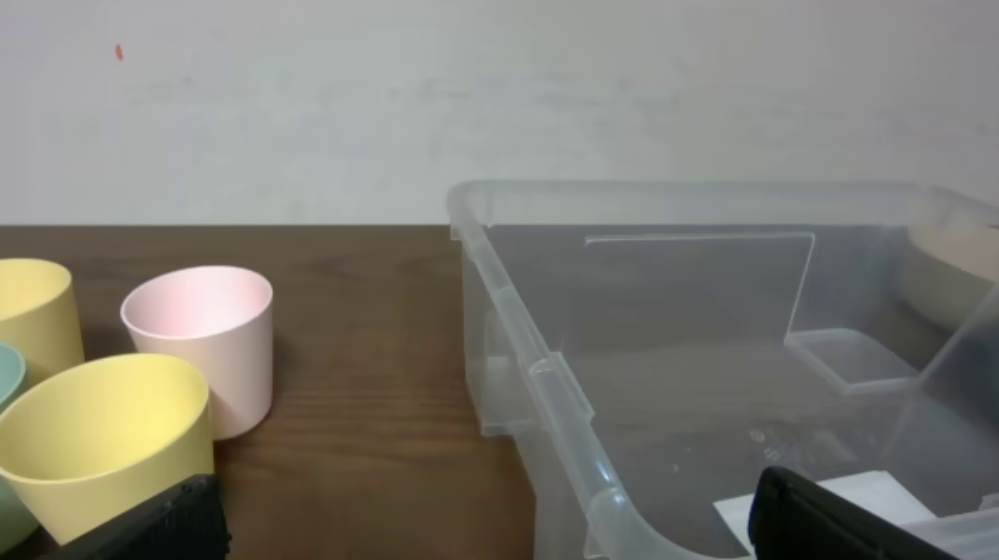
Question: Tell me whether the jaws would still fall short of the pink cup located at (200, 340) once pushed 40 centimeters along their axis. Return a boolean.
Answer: false

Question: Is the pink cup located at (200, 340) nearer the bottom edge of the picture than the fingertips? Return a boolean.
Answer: False.

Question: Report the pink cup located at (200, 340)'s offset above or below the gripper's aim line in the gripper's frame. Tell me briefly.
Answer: You'd move 6.6 centimeters down.

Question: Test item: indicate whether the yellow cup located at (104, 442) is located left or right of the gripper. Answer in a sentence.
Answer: The side of the gripper that the yellow cup located at (104, 442) is on is the left.

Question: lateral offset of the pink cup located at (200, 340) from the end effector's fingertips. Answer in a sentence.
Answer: Centering the tool tip on the pink cup located at (200, 340) calls for a sideways translation of 14.0 centimeters to the left.

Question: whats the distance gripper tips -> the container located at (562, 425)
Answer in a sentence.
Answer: The gap between the jaw tips and the container located at (562, 425) is about 8.0 centimeters.

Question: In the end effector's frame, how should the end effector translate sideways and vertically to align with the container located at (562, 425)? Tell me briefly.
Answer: It's 2.7 centimeters to the right and 3.6 centimeters down.

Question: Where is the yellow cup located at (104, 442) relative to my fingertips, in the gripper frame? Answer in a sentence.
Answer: It's 18.0 centimeters to the left, 10.2 centimeters down and 13.5 centimeters forward in the gripper's frame.

